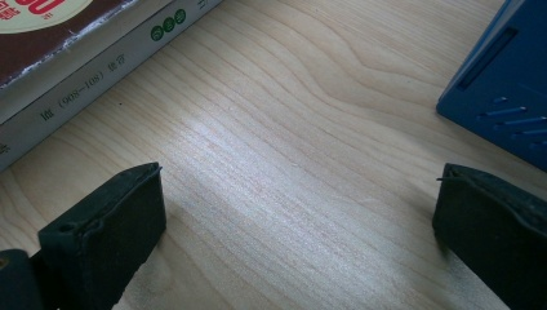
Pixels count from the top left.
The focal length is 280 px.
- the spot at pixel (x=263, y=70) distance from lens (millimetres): 129
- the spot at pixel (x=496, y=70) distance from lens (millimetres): 90
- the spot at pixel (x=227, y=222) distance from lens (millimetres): 99
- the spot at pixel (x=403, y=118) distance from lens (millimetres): 117
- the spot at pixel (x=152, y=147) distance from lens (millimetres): 112
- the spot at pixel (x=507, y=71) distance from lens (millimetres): 88
